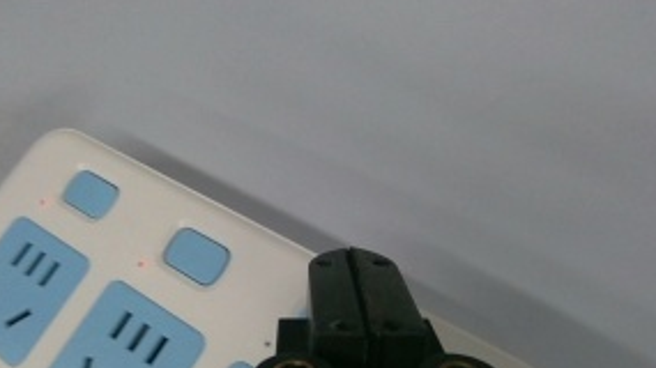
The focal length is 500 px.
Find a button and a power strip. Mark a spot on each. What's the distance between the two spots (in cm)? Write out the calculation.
Button: pixel (90, 192), depth ≈ 14.5 cm
Power strip: pixel (111, 290), depth ≈ 13.2 cm
Difference across the image ≈ 3.0 cm
Depth difference = 14.5 − 13.2 = 1.3 cm
Distance = √(difference across the image² + depth difference²) = √(3.0² + 1.3²) = 3.3 cm
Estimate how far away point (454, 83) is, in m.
0.164
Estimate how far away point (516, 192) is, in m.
0.147
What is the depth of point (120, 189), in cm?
14.3
